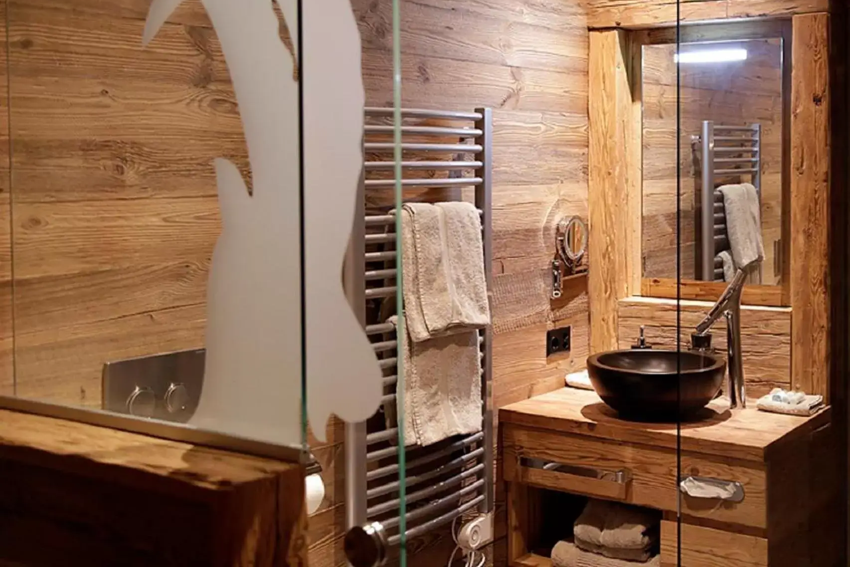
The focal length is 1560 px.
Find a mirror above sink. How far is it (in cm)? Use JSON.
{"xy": [714, 157], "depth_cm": 441.6}
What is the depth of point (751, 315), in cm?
426.5
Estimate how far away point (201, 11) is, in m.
2.553
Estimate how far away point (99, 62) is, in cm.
269.9
